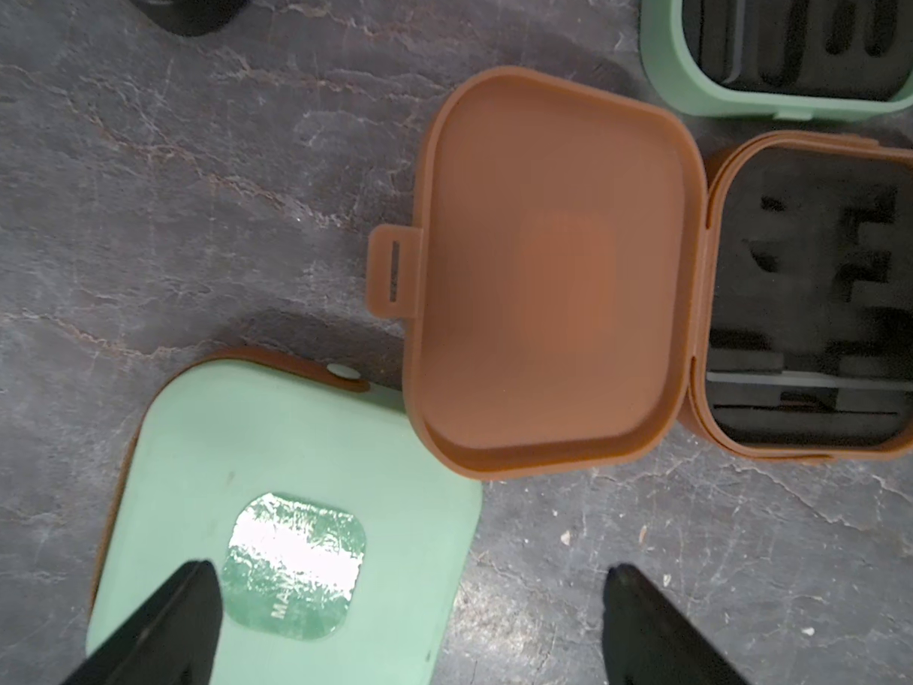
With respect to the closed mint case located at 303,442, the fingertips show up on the right side of the frame.
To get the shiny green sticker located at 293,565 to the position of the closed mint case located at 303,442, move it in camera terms 4 millimeters right, 36 millimeters up and 3 millimeters back.
